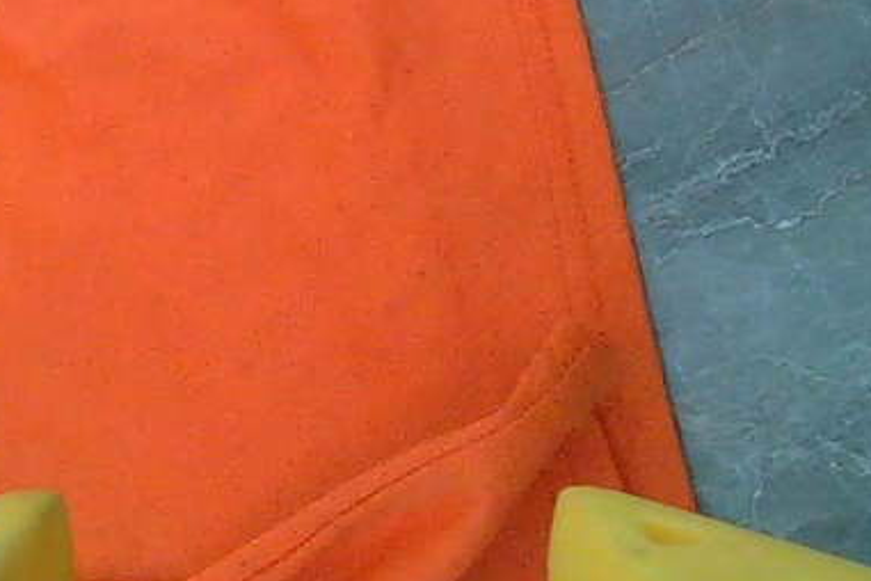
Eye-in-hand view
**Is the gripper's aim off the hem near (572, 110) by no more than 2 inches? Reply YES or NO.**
NO.

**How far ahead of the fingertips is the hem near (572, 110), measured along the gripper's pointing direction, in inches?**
Approx. 5.6 inches.

